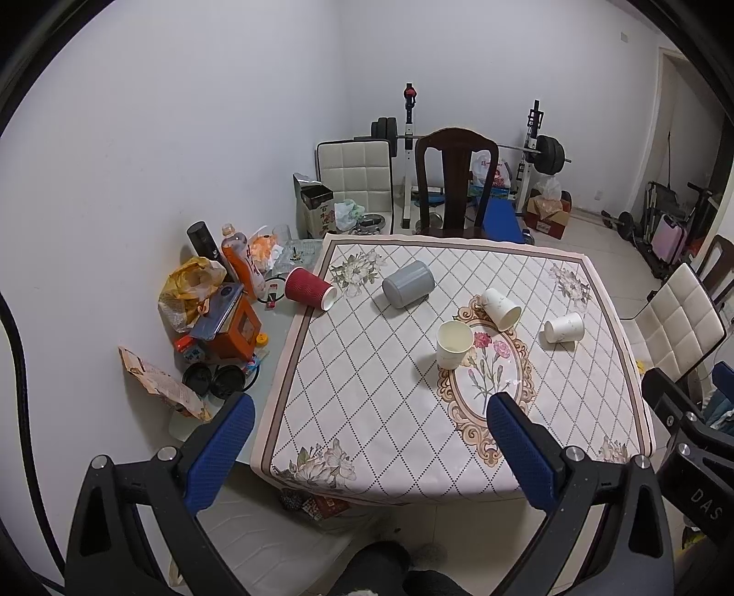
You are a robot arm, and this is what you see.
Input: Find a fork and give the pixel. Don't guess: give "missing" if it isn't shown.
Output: missing
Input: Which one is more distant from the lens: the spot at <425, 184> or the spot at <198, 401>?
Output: spot at <425, 184>
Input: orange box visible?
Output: yep
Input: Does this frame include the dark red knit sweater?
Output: nope
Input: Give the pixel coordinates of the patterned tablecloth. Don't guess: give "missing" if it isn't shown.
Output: <367, 413>
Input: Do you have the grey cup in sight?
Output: yep
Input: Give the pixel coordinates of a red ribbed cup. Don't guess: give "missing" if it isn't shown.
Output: <310, 289>
